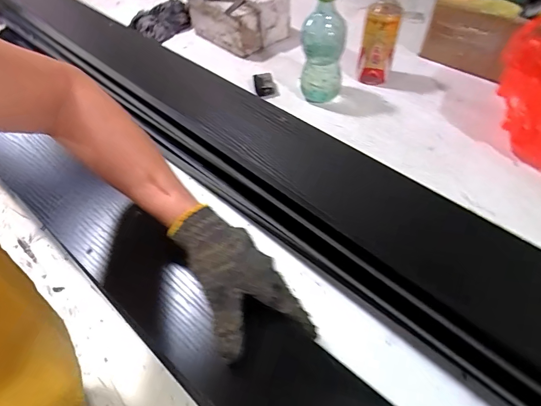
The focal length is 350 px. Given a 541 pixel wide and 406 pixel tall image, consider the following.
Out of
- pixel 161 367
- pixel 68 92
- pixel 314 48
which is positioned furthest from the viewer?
pixel 314 48

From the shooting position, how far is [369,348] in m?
0.42

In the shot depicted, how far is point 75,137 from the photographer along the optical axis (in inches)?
13.16

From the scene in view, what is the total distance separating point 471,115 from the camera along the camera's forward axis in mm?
636

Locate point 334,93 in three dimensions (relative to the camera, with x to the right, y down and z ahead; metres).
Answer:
(0.130, -0.223, 0.713)

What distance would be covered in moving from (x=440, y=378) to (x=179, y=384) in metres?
0.29

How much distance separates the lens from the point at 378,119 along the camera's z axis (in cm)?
66.3

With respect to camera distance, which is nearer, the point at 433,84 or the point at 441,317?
the point at 441,317

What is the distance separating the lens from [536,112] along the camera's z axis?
519 mm

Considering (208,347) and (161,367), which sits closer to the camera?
(208,347)

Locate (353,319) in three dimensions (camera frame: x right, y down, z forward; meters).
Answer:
(0.103, 0.144, 0.439)

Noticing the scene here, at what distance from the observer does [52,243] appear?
1.751 feet

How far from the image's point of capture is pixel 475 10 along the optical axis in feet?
2.11

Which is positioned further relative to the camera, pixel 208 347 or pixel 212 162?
pixel 212 162

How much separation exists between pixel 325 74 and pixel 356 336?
0.45 m

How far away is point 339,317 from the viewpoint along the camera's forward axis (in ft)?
1.45

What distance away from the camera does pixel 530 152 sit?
0.55 m

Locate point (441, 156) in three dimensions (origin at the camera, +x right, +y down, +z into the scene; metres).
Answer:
(0.293, -0.080, 0.602)

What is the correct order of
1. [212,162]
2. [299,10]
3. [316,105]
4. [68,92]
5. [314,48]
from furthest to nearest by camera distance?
[299,10]
[316,105]
[314,48]
[212,162]
[68,92]

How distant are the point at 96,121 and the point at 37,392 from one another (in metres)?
0.23

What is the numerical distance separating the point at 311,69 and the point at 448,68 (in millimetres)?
303

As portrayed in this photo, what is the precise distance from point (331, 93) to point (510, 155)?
1.091 ft

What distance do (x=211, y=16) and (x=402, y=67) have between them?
460mm
